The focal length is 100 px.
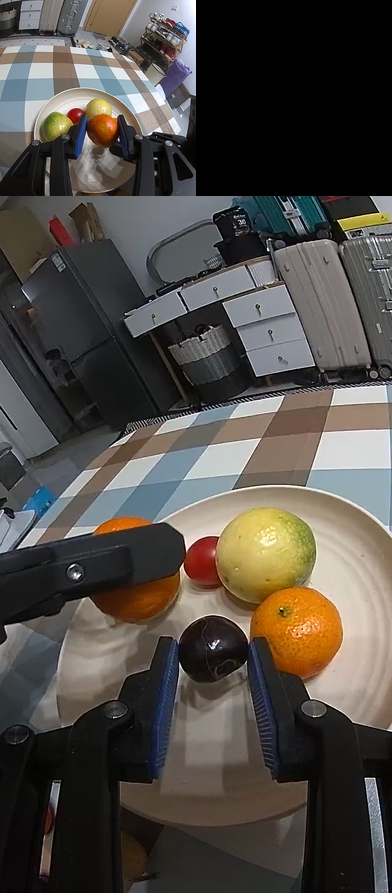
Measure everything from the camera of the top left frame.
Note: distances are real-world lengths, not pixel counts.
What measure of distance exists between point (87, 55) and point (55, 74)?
0.519 feet

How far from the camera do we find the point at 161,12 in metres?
1.096

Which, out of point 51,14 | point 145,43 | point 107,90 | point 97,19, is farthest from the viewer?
point 97,19

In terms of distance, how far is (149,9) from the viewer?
129.5 centimetres

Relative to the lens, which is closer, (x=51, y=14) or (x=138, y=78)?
(x=138, y=78)

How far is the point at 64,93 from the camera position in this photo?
0.187 meters

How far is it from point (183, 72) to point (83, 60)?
4.066ft

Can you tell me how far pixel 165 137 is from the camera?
0.143 meters

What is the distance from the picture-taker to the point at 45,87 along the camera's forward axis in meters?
0.209

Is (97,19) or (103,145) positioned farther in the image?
(97,19)

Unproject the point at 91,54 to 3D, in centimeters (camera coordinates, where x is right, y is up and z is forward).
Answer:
(-2.8, 16.7, 36.9)

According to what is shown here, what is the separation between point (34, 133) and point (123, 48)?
186.2 centimetres

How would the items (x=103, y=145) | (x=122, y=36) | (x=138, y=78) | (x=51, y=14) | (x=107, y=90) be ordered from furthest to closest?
(x=122, y=36) → (x=51, y=14) → (x=138, y=78) → (x=107, y=90) → (x=103, y=145)

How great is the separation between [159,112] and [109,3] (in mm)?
2278

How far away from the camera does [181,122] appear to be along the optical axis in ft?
3.640

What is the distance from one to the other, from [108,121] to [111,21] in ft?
8.108

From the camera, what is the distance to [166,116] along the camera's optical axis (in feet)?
0.999

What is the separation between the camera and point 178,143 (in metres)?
0.121

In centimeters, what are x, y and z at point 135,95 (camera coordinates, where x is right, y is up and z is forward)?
(12.1, 0.8, 31.1)

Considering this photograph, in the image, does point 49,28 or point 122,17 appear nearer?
point 49,28

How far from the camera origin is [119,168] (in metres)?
0.153

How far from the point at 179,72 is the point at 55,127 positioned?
1385 millimetres

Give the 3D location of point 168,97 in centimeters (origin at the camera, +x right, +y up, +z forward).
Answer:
(103.6, -0.5, 124.6)
